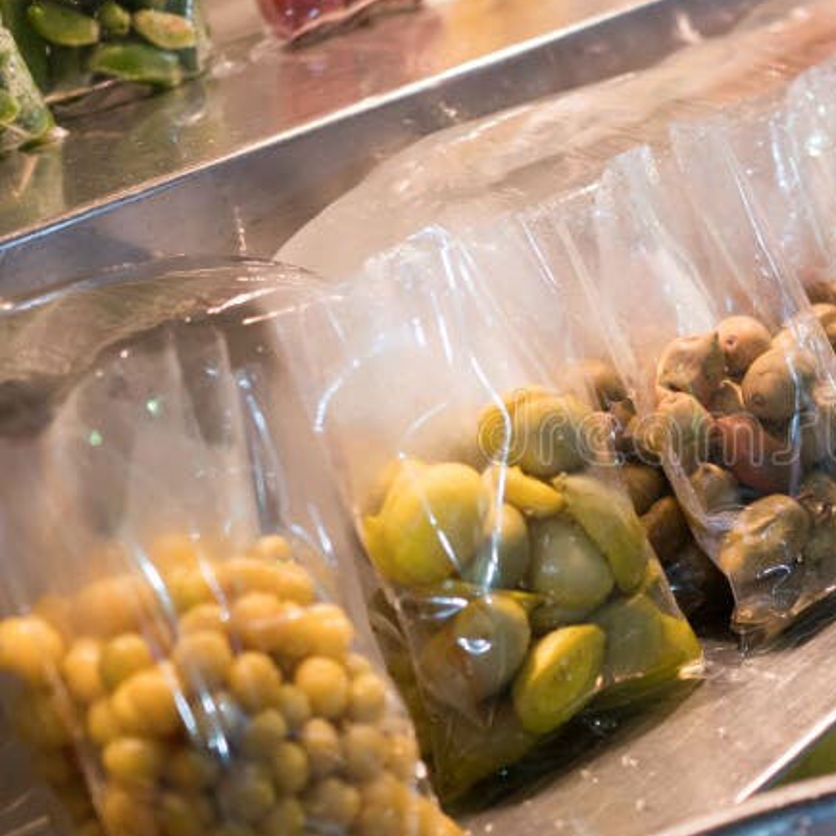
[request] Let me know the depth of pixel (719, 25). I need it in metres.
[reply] Approximately 1.43 metres.
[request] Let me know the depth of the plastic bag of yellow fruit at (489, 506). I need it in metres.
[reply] Approximately 1.03 metres.
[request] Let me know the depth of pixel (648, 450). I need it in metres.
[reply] Approximately 1.13 metres.
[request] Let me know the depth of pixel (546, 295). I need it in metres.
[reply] Approximately 1.12 metres.
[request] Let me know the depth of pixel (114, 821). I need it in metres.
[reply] Approximately 0.93 metres.
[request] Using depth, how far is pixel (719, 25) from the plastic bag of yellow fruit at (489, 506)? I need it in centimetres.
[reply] Approximately 48 centimetres.
